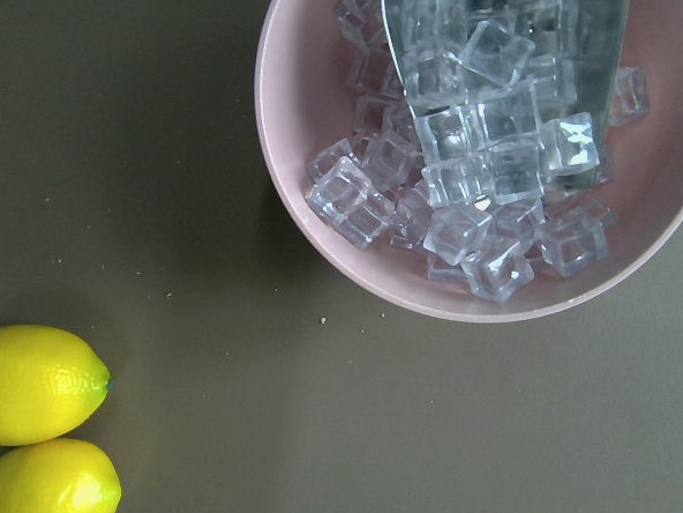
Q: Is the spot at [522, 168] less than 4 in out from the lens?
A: no
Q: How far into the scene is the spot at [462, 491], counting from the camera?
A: approx. 33.7 cm
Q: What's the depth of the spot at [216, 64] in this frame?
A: approx. 32.8 cm
